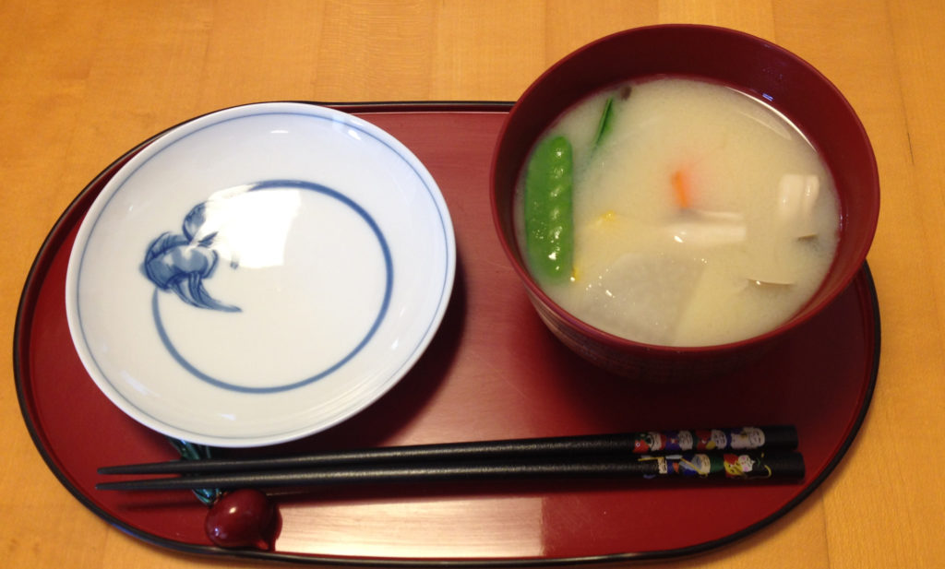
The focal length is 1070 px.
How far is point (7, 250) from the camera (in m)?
0.397
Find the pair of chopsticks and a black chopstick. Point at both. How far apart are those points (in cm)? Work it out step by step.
Pair of chopsticks: pixel (498, 459), depth ≈ 33.3 cm
Black chopstick: pixel (498, 468), depth ≈ 32.9 cm
Gap across the image ≈ 0.2 cm
Depth gap = 33.3 − 32.9 = 0.4 cm
Distance = √(gap across the image² + depth gap²) = √(0.2² + 0.4²) = 0.4 cm
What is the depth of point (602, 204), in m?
0.341
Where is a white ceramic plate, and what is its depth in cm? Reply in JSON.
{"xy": [259, 276], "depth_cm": 37.4}
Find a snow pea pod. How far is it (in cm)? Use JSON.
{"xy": [549, 209], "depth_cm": 33.3}
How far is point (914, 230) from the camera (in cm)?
37.8
